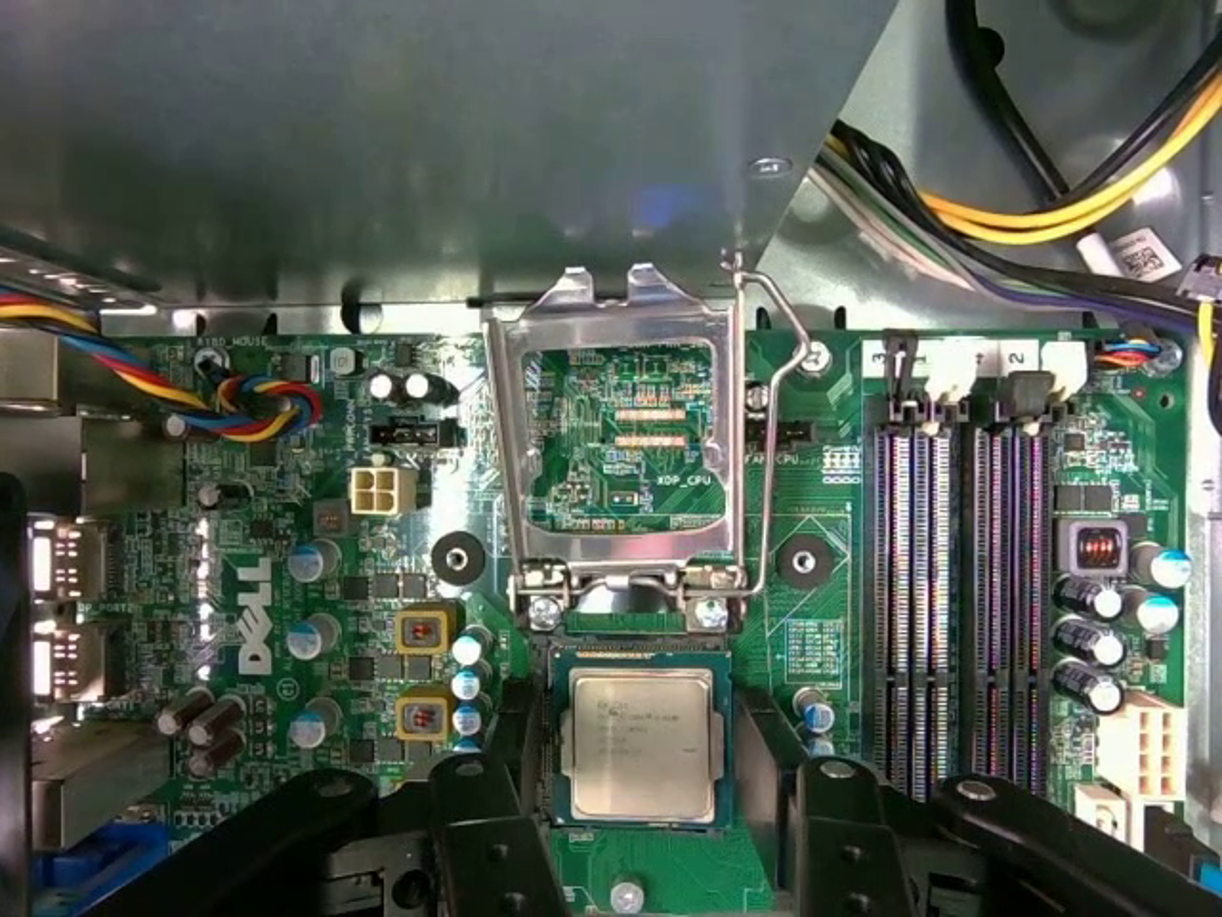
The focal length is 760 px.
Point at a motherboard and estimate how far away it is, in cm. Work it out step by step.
Position in the image: (965, 610)
Edge pixels: (60, 621), (1179, 621)
Size in pixels = 1179 − 60 = 1119 px
Real size ≈ 23.8 cm
Distance from the camera = focal length × real size / size in pixels = 760 × 23.8 / 1119 = 16.2 cm
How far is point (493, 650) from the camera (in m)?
0.165
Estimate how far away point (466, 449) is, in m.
0.166
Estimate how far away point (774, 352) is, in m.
0.162
